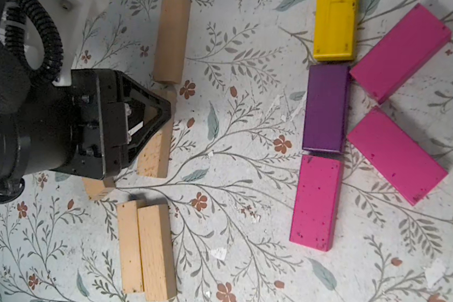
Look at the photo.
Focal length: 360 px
With 12 o'clock as straight ahead, which is closer to the direction of the purple bar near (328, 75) for a viewer in front of the camera looking back at it: 3 o'clock or 9 o'clock?
A: 9 o'clock
B: 3 o'clock
A
Which direction should the slanted magenta block near (397, 156) be nudged, left or right, to bring it sideways toward the purple bar in the picture?
A: left
B: right
A
